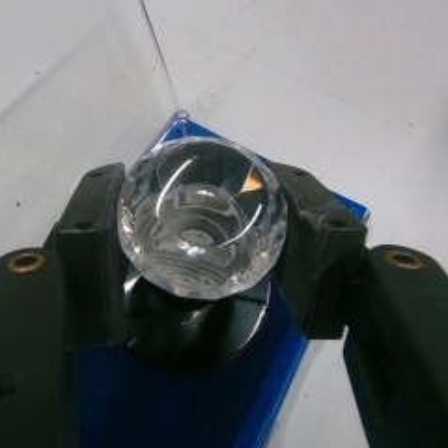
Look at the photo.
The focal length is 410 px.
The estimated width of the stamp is 0.035 m.
